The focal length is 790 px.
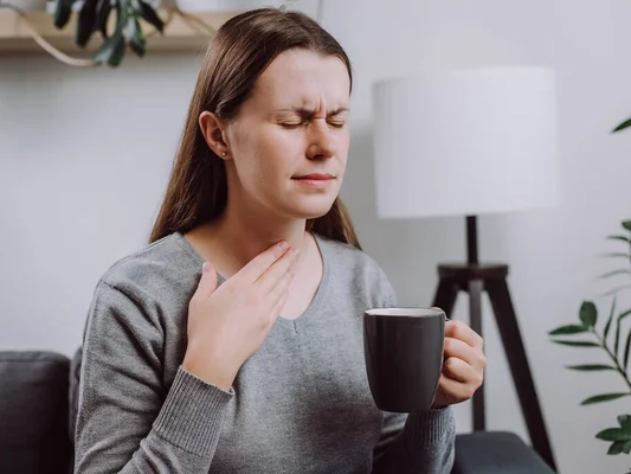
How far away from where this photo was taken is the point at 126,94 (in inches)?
73.6

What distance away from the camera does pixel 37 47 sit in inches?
71.5

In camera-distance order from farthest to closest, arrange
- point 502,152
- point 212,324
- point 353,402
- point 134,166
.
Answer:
1. point 134,166
2. point 502,152
3. point 353,402
4. point 212,324

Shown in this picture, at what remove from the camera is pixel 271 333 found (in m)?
1.01

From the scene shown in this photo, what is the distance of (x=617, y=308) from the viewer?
75.7 inches

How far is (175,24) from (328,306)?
2.99ft

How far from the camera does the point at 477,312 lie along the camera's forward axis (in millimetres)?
1627

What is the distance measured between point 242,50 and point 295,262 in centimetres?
28

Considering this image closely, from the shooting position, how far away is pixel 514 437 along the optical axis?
53.3 inches

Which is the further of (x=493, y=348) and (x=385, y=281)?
(x=493, y=348)

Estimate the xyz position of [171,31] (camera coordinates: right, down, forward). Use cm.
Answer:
(-31, -45, 172)

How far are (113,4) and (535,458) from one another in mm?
1213

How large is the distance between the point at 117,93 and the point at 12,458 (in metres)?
0.88

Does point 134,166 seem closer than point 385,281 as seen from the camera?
No

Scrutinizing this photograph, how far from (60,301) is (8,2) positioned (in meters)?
0.70

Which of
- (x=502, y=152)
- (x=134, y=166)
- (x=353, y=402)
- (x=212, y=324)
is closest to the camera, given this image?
(x=212, y=324)

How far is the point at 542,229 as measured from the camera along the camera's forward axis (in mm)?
1936

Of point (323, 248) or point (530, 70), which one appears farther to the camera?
point (530, 70)

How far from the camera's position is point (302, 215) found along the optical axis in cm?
93

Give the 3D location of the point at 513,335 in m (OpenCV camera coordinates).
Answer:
(0.41, 0.21, 1.65)

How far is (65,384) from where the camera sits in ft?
4.68

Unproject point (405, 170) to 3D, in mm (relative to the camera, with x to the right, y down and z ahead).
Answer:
(173, -129, 1522)

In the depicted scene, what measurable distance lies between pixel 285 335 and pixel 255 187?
20 centimetres
